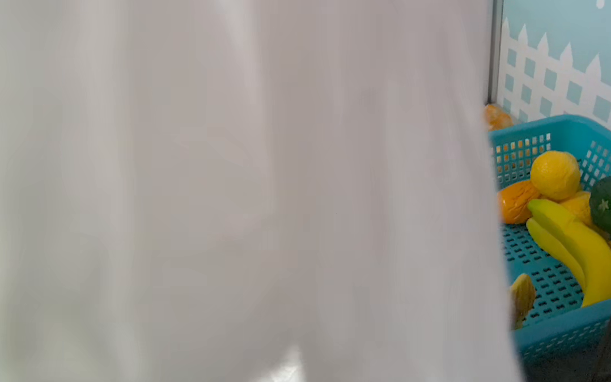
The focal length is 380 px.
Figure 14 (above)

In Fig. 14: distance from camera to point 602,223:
362 mm
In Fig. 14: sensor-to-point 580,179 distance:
404 mm
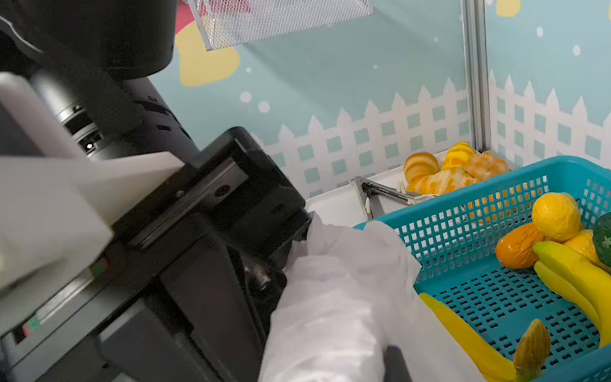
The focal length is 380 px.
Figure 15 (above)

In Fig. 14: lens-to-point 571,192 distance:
406 mm
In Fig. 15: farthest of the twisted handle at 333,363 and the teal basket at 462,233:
the teal basket
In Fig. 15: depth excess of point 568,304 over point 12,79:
312 mm
